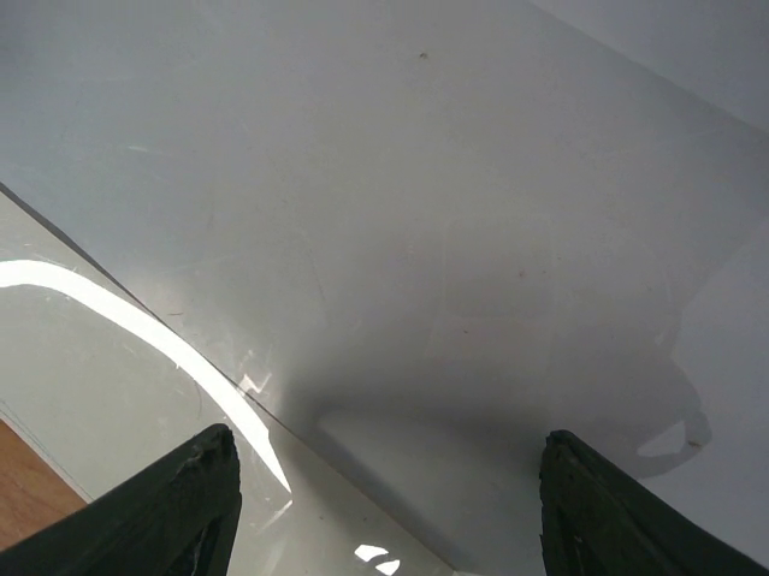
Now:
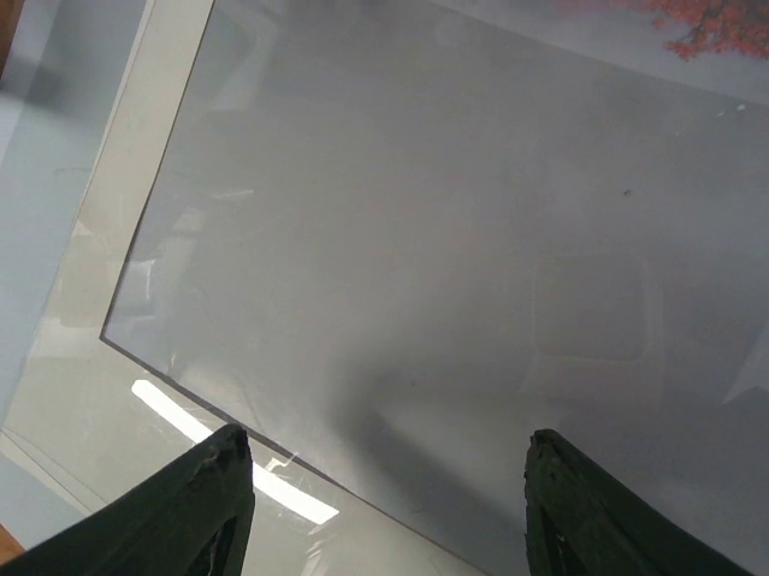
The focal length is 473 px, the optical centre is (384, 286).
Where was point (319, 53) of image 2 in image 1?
out of view
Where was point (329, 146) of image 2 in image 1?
[570, 27]
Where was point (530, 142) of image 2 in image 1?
out of view
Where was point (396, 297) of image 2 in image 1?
[633, 224]
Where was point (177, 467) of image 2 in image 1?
on the gripper
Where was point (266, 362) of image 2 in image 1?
[446, 281]
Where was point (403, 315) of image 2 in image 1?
[639, 245]
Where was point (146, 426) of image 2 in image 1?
[260, 342]
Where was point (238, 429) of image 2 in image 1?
on the gripper
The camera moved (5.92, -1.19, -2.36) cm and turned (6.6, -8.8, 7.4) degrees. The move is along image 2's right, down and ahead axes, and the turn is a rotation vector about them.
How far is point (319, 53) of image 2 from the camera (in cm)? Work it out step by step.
In image 1: out of view, so can't triangulate
Depth ≈ 11.9 cm
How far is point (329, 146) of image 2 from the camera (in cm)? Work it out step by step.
In image 1: (570, 27)
Lens distortion: small
With the camera's turn undone = (570, 27) rotated by (-6.6, 8.8, -7.4) degrees = (613, 53)
Shift in x = 613 − 329 = 284 px
Pixels from centre = 613 − 384 = 229 px
Depth = (focal length × move right − pixels from centre × move ahead) ÷ shift = (473 × 5.92 − 229 × (-2.36)) ÷ 284 = (2800.16 − (-540.44)) ÷ 284 = 3340.6 ÷ 284 = 11.8 cm
